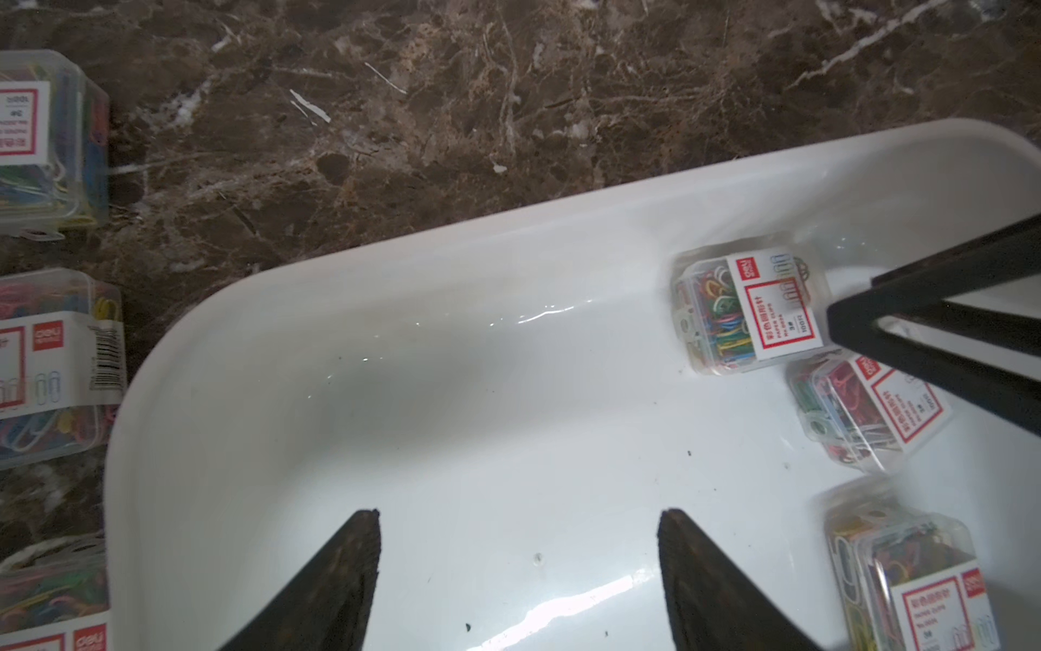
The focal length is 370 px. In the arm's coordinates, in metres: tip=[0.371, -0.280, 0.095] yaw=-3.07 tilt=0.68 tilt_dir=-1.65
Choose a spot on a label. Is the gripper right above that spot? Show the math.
Label: at (941, 604)
Going straight down, the gripper lands at: (496, 476)
Error right in the image ≈ 0.192 m
Error up in the image ≈ -0.050 m
Image right, in the arm's axes = (cos(yaw), sin(yaw)) = (cos(-3.07), sin(-3.07)) = (-0.997, -0.072)
Image up, in the arm's axes = (-sin(yaw), cos(yaw)) = (0.072, -0.997)
Move = error right × image right + error up × image up = 0.192 × (-0.997, -0.072) + (-0.050) × (0.072, -0.997) = (-0.195, 0.036) m
Goal = tip + move = (0.371, -0.280) + (-0.195, 0.036) = (0.176, -0.244) m
Distance to move = √((-0.195)² + 0.036²) = 0.198 m
Lined up (within 0.02 m)? 0.198 ≥ 0.02, so no
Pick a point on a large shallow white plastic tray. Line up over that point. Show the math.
Large shallow white plastic tray: at (453, 376)
Going straight down, the gripper lands at: (496, 476)
Error right in the image ≈ -0.021 m
Error up in the image ≈ 0.043 m
Image right, in the arm's axes = (cos(yaw), sin(yaw)) = (cos(-3.07), sin(-3.07)) = (-0.997, -0.072)
Image up, in the arm's axes = (-sin(yaw), cos(yaw)) = (0.072, -0.997)
Move = error right × image right + error up × image up = -0.021 × (-0.997, -0.072) + 0.043 × (0.072, -0.997) = (0.024, -0.041) m
Goal = tip + move = (0.371, -0.280) + (0.024, -0.041) = (0.395, -0.321) m
Distance to move = √(0.024² + (-0.041)²) = 0.048 m
Already lined up (within 0.02 m)? 0.048 ≥ 0.02, so no
